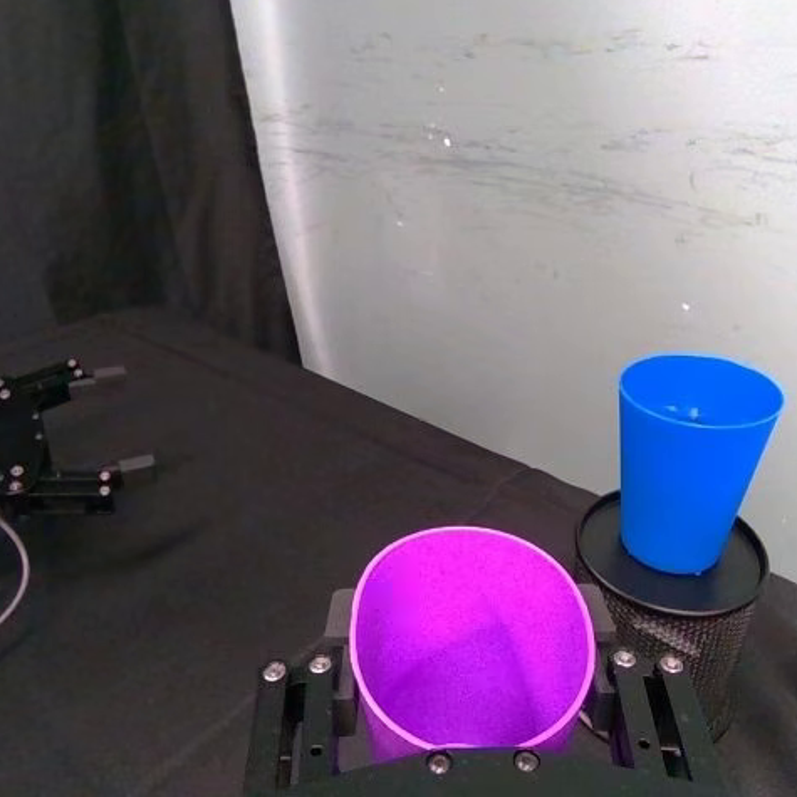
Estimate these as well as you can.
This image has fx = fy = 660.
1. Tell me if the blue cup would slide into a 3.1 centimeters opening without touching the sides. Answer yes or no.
no
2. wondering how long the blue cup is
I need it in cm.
9.4 centimeters
